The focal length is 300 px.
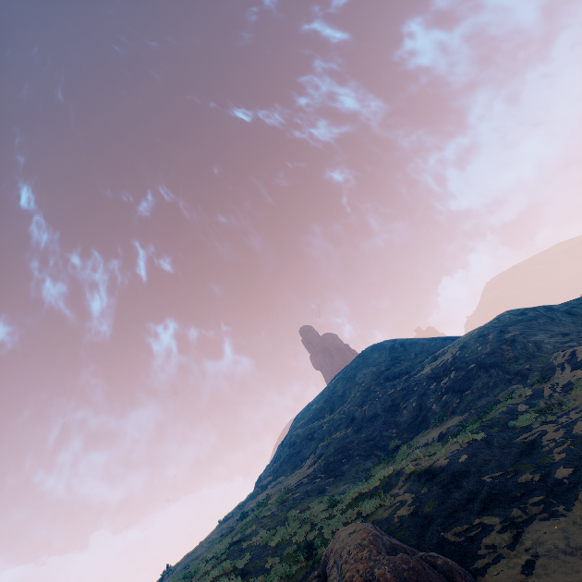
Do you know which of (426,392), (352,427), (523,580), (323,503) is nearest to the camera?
(523,580)

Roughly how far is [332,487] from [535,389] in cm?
1439

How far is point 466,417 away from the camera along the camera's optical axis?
18.9 metres

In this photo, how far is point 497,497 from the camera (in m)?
10.0

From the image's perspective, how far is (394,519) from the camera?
36.8ft

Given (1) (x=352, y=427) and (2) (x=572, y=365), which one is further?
(1) (x=352, y=427)

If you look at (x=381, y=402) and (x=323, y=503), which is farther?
(x=381, y=402)

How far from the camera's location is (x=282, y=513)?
1819 centimetres

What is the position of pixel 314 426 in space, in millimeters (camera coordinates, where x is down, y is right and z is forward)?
(17077, 3030, 37042)

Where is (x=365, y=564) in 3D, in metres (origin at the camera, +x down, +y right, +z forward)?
(7.12, 1.94, 7.65)

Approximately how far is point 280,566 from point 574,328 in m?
29.0

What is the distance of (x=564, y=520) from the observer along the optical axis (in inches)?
317

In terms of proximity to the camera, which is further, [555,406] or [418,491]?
[555,406]

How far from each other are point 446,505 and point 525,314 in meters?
25.8

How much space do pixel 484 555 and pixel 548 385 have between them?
42.2ft

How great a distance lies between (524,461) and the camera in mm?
11278

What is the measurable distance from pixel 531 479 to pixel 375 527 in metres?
5.75

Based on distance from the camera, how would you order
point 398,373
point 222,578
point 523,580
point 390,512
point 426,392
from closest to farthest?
1. point 523,580
2. point 390,512
3. point 222,578
4. point 426,392
5. point 398,373

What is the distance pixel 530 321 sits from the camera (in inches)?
1072

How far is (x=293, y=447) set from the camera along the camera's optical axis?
35345 mm

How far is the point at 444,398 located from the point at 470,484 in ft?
42.5

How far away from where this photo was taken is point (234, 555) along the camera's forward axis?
604 inches

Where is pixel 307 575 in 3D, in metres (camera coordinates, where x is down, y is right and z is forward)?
(10.32, 0.61, 10.70)
